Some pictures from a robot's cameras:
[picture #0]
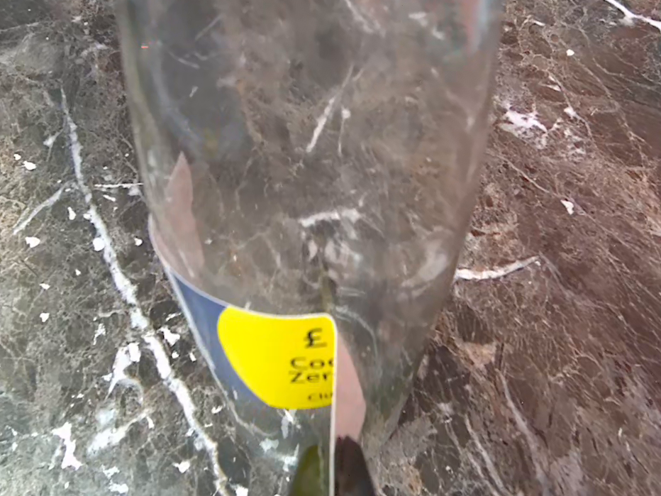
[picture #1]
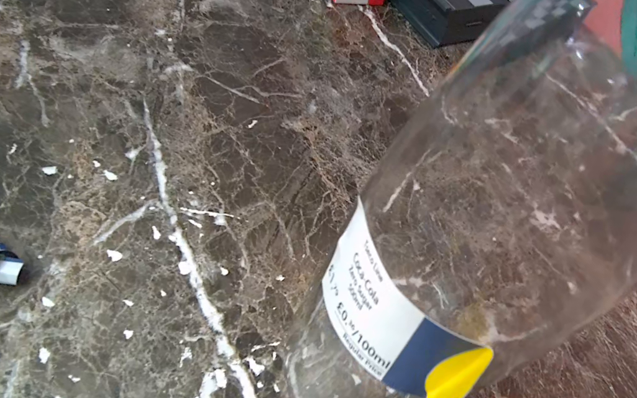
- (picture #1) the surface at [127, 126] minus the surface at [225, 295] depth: 6.7 cm
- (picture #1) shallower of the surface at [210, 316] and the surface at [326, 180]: the surface at [210, 316]
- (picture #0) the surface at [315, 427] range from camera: 14.2 cm
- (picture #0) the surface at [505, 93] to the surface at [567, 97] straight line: 4.1 cm
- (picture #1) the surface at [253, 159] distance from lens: 30.4 cm
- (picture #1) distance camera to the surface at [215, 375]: 21.6 cm
